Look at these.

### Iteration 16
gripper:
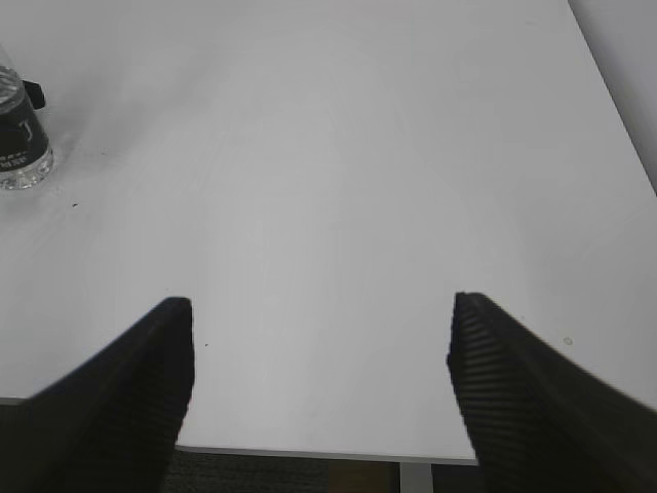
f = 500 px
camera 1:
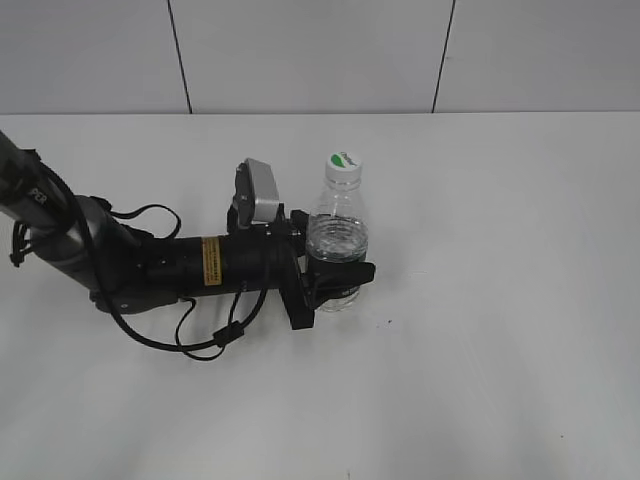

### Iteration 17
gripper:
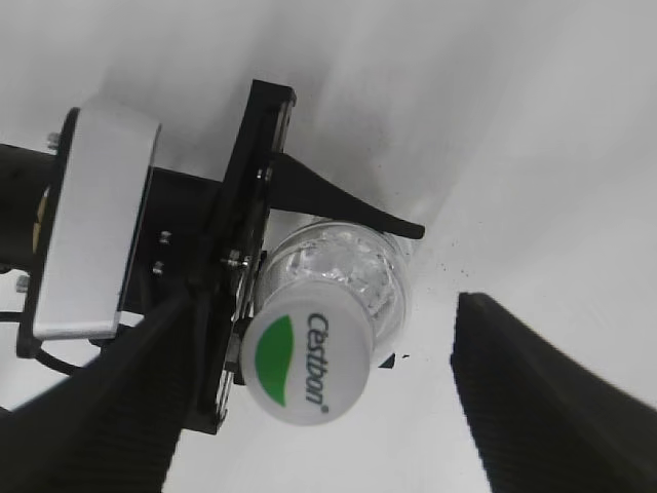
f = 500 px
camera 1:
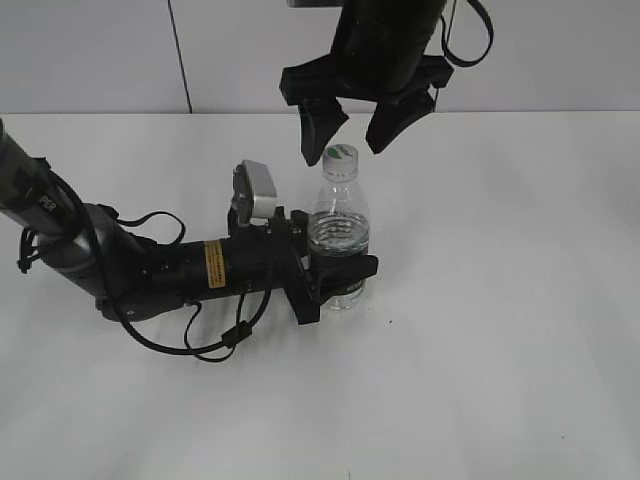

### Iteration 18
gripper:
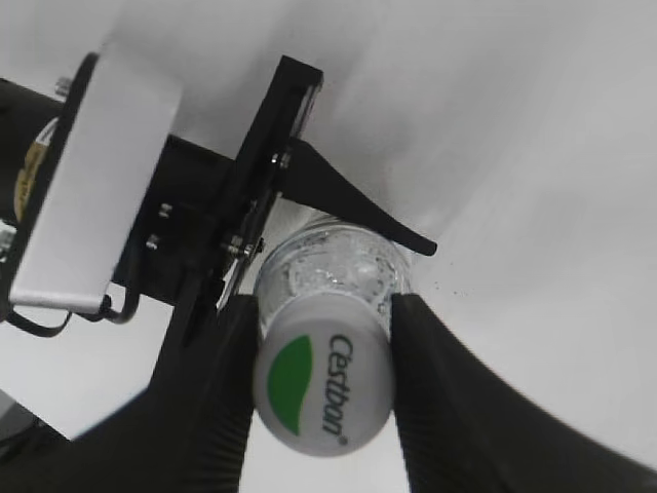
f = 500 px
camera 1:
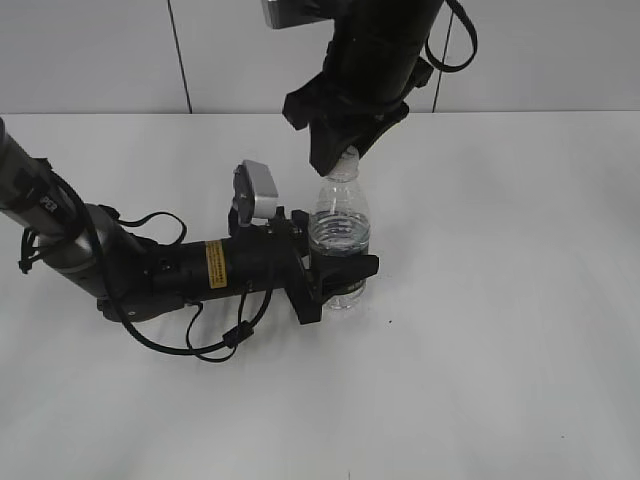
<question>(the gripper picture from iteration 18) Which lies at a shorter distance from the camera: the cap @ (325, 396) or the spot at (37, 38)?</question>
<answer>The cap @ (325, 396).</answer>
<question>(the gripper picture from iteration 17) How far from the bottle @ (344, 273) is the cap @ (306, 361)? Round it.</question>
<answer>Just about 8cm.</answer>
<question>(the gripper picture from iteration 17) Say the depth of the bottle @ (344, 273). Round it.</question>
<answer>That's 19cm.</answer>
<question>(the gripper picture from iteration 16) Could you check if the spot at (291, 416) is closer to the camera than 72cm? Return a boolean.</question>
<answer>True</answer>
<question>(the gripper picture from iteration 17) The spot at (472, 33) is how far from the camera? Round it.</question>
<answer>That's 26cm.</answer>
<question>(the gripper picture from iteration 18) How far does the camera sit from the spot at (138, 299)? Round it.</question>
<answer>Its depth is about 18cm.</answer>
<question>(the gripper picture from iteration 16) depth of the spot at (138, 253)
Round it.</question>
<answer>It's 40cm away.</answer>
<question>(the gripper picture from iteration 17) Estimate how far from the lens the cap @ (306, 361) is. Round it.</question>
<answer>About 11cm from the camera.</answer>
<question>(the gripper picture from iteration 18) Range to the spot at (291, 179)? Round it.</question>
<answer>About 19cm from the camera.</answer>
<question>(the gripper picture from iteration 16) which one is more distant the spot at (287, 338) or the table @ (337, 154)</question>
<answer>I think the table @ (337, 154).</answer>
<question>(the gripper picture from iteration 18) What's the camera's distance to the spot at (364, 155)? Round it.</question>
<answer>26cm from the camera.</answer>
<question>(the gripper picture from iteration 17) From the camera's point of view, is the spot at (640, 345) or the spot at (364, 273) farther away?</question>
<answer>The spot at (640, 345) is farther.</answer>
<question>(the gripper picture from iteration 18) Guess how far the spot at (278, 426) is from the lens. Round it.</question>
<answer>It's about 10cm away.</answer>
